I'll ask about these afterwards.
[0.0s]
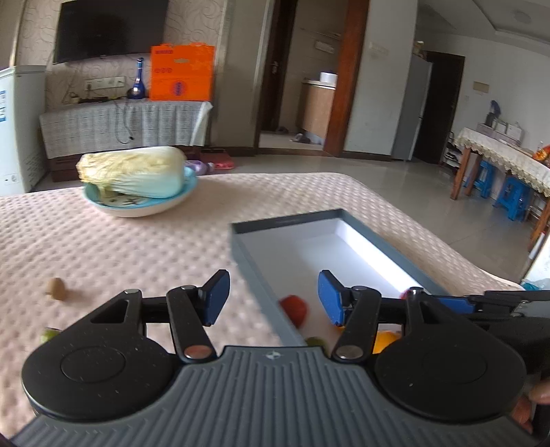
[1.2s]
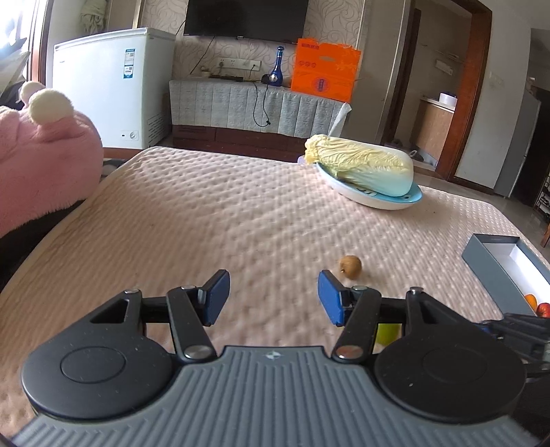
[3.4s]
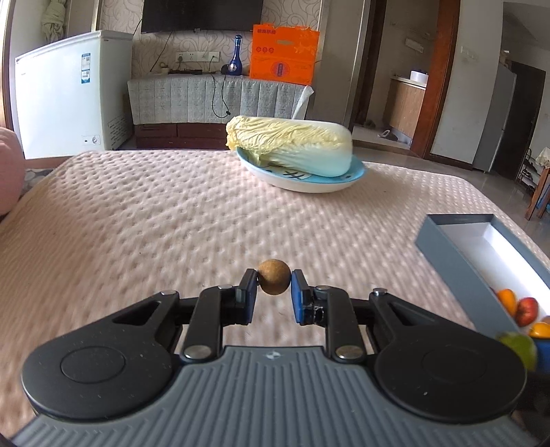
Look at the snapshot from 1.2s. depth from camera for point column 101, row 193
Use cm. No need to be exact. Roughly 29 cm from the viewpoint.
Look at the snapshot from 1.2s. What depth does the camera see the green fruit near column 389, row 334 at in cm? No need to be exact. 17 cm from the camera.
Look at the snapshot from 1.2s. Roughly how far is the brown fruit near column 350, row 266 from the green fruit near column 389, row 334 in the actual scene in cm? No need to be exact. 8 cm or so.
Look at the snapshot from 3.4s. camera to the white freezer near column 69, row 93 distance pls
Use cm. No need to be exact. The camera is 108 cm from the white freezer near column 69, row 93.
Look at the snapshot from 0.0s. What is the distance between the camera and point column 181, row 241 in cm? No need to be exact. About 32 cm.
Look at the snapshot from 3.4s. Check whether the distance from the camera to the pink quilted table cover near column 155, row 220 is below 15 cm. nope
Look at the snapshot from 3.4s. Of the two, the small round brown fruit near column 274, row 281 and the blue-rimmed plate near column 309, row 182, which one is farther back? the blue-rimmed plate
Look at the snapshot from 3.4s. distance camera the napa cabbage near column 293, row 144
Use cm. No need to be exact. It's roughly 36 cm from the lens.
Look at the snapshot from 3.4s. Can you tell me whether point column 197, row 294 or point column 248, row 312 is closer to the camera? Point column 248, row 312 is nearer.
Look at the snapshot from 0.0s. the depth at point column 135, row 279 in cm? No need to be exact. It's roughly 24 cm from the lens.
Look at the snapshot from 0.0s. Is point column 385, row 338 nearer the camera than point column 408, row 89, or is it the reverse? The closer one is point column 385, row 338.
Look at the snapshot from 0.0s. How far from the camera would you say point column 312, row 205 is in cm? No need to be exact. Roughly 47 cm.
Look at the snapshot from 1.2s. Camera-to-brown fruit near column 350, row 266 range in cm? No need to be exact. 24 cm.
